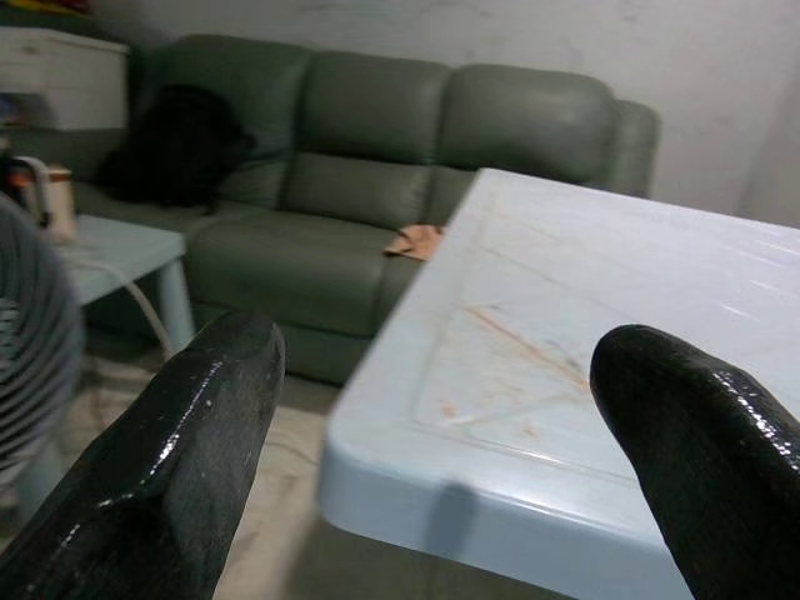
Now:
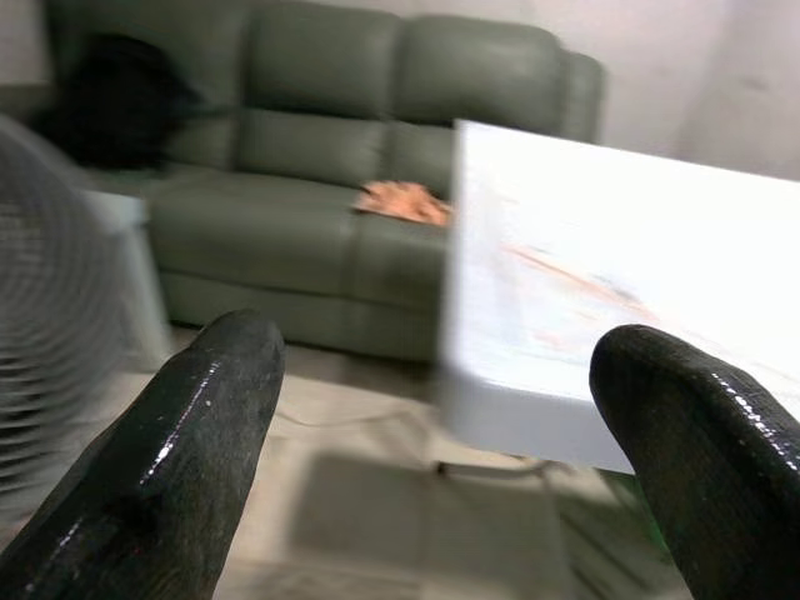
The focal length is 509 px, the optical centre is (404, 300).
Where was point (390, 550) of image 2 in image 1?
out of view
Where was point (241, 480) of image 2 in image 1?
on the gripper
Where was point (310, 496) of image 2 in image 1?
[313, 542]
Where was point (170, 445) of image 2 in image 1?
on the gripper
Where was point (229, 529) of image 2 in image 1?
on the gripper
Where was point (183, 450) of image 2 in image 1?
on the gripper
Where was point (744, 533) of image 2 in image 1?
on the gripper
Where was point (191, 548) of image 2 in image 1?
on the gripper
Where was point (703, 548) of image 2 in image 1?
on the gripper
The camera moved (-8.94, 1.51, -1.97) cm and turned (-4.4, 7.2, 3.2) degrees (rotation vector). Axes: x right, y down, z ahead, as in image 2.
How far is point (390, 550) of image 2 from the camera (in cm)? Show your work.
In image 1: out of view, so can't triangulate
Estimated depth ≈ 91.9 cm
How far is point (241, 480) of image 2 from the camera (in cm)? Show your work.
In image 1: it moves with the camera, so can't triangulate
Estimated depth ≈ 7.9 cm
